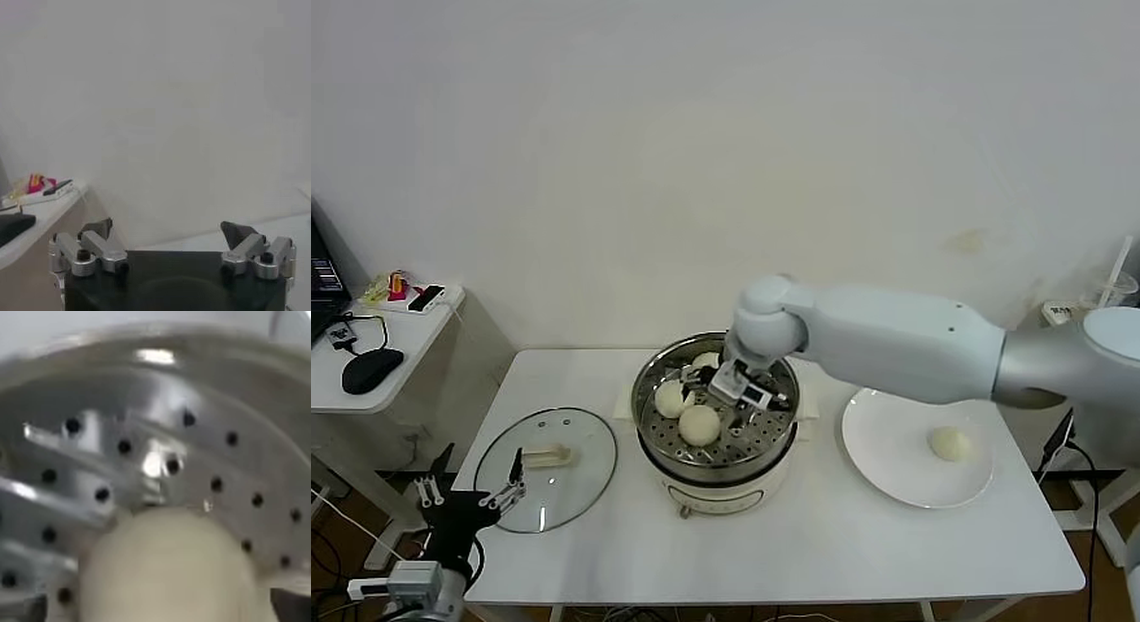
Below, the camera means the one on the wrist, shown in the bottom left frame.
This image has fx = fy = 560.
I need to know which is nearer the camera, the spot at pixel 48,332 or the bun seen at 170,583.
The bun seen at 170,583.

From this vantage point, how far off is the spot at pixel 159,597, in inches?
9.8 inches or so.

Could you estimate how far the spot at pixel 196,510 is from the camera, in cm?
Its depth is about 25.9 centimetres.

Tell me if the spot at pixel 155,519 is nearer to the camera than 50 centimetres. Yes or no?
yes

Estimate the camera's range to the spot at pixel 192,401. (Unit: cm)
Roughly 25.6 centimetres.

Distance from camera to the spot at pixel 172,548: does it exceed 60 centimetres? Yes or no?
no

